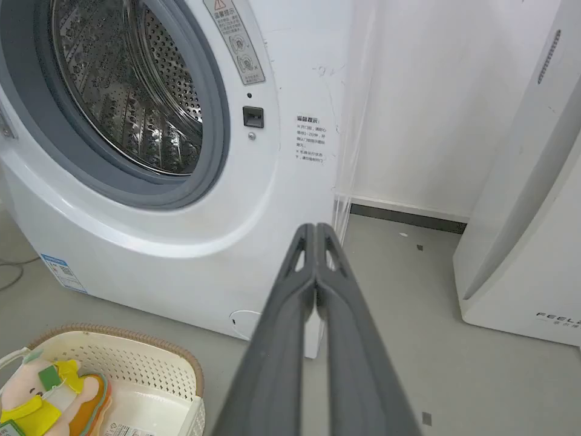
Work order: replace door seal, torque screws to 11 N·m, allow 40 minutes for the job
Operator: Distance of the basket located at (154, 364) relative to the spot at (268, 203)? No need to be exact.
Robot: Around 360 mm
Operator: Need depth of the FEELBIRD appliance located at (577, 241) from the camera. No need to be exact.
Robot: Around 427 mm
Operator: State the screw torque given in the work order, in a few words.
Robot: 11 N·m
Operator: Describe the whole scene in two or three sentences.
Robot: A front-loading washing machine with its metal drum visible stands on a grey floor, and part of another pale appliance is at the right. A light basket with a brown rim holds a colourful plush toy at the lower left. A dark gripper reaches in from the bottom of the view.
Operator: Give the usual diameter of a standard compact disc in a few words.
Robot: About 12 cm
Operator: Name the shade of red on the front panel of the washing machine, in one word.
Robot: White
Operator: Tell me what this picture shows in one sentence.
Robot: A gripper points down toward a grey floor in front of a washing machine with its drum exposed, with a basket holding a plush toy at the lower left.
Operator: What distance is the plush toy located at (42, 393) from the camera at? No need to be exact.
Robot: Around 427 mm
